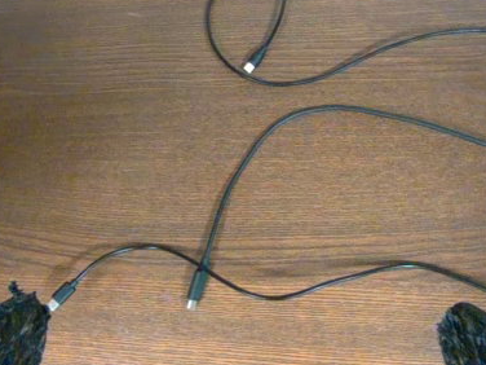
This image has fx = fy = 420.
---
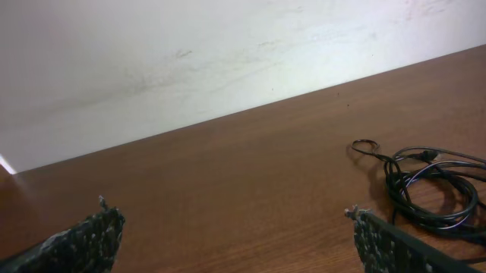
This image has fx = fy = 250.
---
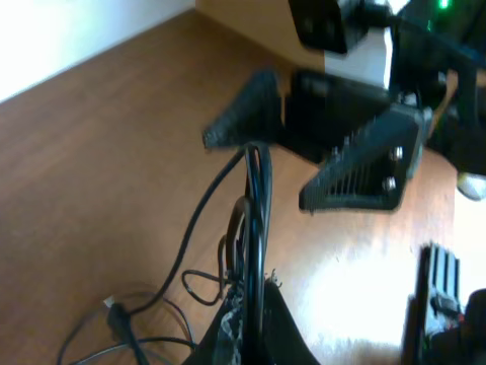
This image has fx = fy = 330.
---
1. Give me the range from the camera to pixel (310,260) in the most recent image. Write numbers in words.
five hundred eleven millimetres
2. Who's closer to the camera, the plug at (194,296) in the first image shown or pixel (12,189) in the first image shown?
the plug at (194,296) in the first image shown
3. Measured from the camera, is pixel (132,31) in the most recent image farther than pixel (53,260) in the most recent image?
yes
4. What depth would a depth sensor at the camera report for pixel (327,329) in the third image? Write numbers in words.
four hundred fifty-one millimetres
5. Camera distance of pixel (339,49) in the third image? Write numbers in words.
two hundred seven millimetres
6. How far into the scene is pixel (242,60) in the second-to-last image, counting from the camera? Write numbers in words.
five hundred seventy-nine millimetres
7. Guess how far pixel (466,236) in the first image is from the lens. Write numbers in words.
three hundred thirteen millimetres
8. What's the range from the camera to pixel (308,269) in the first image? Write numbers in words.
three hundred twenty-six millimetres
